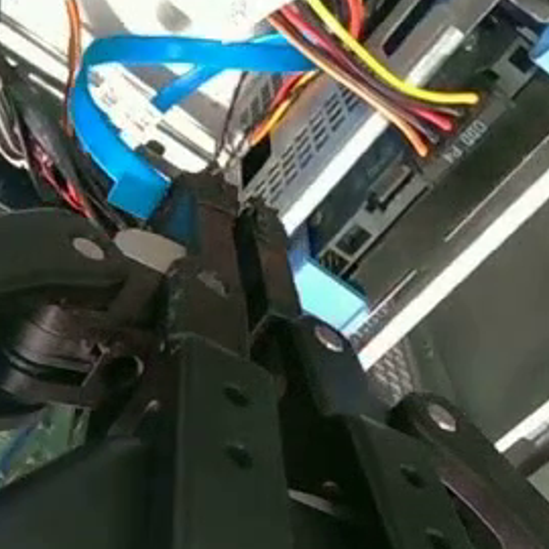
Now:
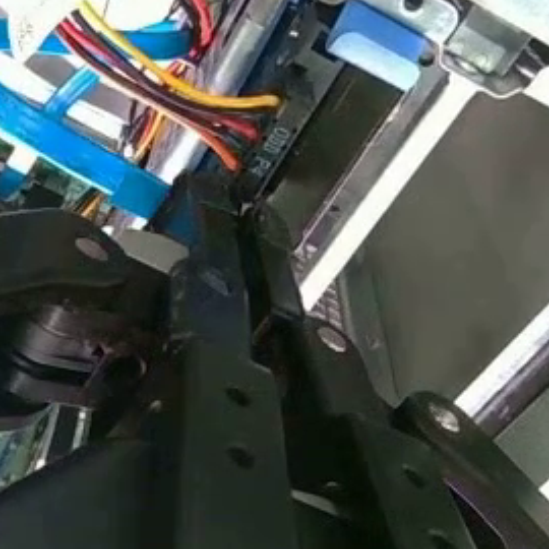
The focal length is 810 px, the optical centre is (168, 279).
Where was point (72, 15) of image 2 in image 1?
[293, 2]
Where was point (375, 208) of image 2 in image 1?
[526, 207]
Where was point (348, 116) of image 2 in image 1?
[522, 124]
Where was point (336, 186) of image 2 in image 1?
[493, 187]
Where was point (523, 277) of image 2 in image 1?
out of view
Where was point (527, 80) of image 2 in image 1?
out of view
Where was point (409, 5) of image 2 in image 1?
out of view
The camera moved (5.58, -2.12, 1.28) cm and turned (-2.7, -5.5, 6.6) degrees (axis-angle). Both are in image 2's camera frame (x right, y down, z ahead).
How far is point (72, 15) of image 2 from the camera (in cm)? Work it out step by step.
Same point in image 1: (293, 2)
Lens distortion: small
Corrected for the turn = (293, 2) rotated by (2.7, 5.5, -6.6) degrees = (340, -64)
Parallax in x = 340 - 72 = 268 px
Pixels from centre = 340 - 168 = 172 px
Depth = (focal length * move right - pixels from centre * move ahead) / parallax = (810 * 5.58 - 172 * 1.28) / 268 = (4519.8 - 220.16) / 268 = 4299.64 / 268 = 16.0 cm
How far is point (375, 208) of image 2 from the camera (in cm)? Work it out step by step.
Same point in image 1: (526, 207)
Lens distortion: small
Corrected for the turn = (526, 207) rotated by (2.7, 5.5, -6.6) degrees = (612, 116)
Parallax in x = 612 - 375 = 237 px
Pixels from centre = 612 - 168 = 444 px
Depth = (focal length * move right - pixels from centre * move ahead) / parallax = (810 * 5.58 - 444 * 1.28) / 237 = (4519.8 - 568.32) / 237 = 3951.48 / 237 = 16.7 cm
